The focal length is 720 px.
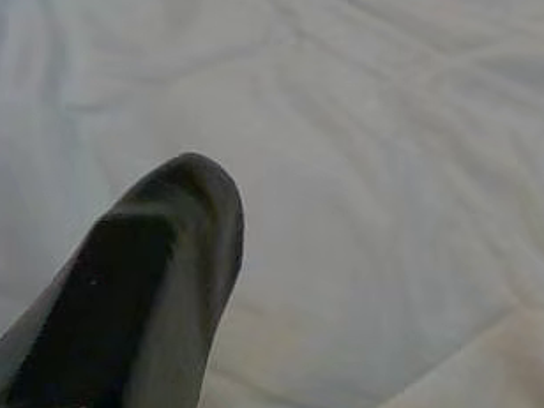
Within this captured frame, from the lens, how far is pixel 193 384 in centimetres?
8.4

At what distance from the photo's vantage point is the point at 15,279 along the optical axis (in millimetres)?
200

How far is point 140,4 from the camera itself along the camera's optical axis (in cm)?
24.2

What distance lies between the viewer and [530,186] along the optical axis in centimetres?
25.9

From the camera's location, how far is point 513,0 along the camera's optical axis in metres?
0.316

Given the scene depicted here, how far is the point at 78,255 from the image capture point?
0.243 ft

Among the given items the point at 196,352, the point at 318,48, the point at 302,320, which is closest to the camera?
the point at 196,352

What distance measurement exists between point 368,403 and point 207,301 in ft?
0.446

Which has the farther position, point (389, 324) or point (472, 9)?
point (472, 9)

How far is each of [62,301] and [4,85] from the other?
16.1cm

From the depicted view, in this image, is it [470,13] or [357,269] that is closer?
[357,269]

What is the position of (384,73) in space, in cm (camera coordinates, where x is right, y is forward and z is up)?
(4.2, 26.2, 4.8)

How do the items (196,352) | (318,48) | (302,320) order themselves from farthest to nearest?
1. (318,48)
2. (302,320)
3. (196,352)

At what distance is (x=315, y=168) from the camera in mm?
233

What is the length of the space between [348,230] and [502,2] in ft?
0.506

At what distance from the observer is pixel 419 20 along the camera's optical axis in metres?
0.285

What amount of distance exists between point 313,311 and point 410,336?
0.104ft

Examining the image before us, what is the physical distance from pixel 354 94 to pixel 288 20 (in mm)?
38

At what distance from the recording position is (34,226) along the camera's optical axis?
8.00 inches

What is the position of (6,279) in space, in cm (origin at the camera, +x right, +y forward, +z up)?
(-7.0, 20.0, -2.0)

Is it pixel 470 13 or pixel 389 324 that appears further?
pixel 470 13

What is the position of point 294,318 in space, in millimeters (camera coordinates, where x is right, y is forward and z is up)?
(7, 213, -33)

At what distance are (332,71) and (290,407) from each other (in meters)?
0.115
